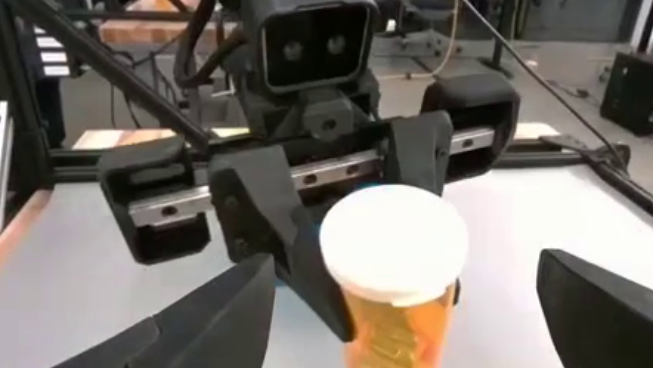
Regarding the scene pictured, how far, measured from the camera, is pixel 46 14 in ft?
1.656

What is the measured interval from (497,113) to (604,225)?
1.271 ft

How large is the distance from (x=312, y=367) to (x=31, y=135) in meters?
0.415

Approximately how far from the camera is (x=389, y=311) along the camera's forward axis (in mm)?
136

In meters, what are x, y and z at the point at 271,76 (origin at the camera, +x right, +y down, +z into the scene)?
(-0.022, -0.044, 0.203)

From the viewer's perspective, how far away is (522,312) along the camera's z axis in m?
0.399

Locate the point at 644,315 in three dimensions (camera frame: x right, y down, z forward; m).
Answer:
(0.050, 0.021, 0.071)

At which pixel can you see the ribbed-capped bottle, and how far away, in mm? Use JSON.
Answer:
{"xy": [393, 287], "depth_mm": 129}

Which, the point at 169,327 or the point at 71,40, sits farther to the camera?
the point at 71,40

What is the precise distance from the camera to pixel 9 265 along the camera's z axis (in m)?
0.456

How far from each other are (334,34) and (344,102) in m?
0.030

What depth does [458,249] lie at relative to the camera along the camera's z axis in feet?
0.450

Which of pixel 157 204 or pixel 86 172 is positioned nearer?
pixel 157 204

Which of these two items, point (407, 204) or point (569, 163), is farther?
point (569, 163)

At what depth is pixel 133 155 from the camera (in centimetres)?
18.8

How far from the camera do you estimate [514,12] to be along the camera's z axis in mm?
4187

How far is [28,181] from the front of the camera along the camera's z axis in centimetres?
57.0

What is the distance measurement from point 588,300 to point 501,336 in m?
0.320
